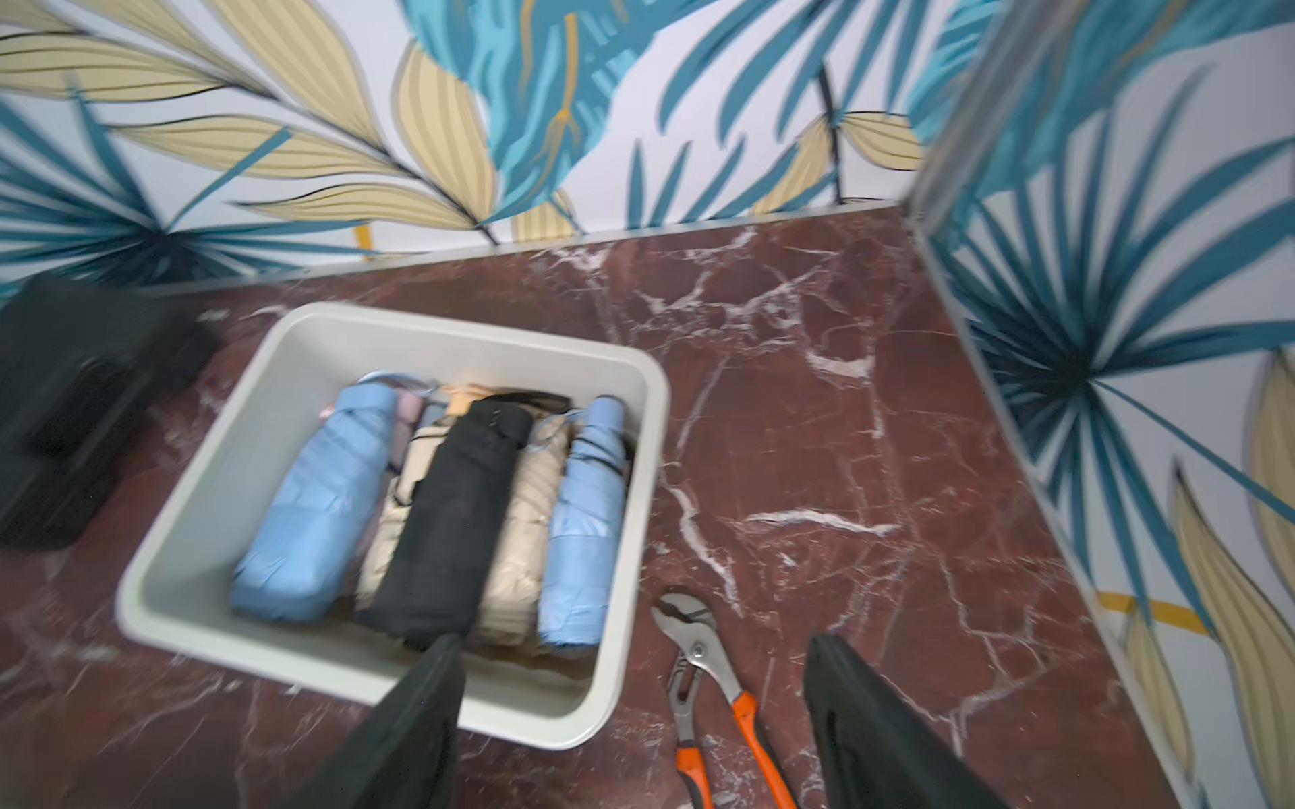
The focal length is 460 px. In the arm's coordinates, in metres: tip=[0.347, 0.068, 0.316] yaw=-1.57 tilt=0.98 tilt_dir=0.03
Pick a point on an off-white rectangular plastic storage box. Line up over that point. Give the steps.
Off-white rectangular plastic storage box: pixel (533, 706)
Spot straight below the gripper: (655, 669)
Error right in the picture ≈ -0.063 m
Error up in the picture ≈ -0.017 m
Picture right, in the arm's axes = (cos(yaw), sin(yaw)) = (cos(-1.57), sin(-1.57)) = (0.001, -1.000)
Picture up, in the arm's axes = (-sin(yaw), cos(yaw)) = (1.000, 0.001)
Move = error right × picture right + error up × picture up = -0.063 × (0.001, -1.000) + (-0.017) × (1.000, 0.001) = (-0.017, 0.063) m
Target = tip + move = (0.347, 0.068) + (-0.017, 0.063) = (0.330, 0.131) m
Length of the move = √((-0.017)² + 0.063²) = 0.065 m
Lined up before the move (within 0.02 m)? 0.065 ≥ 0.02, so no
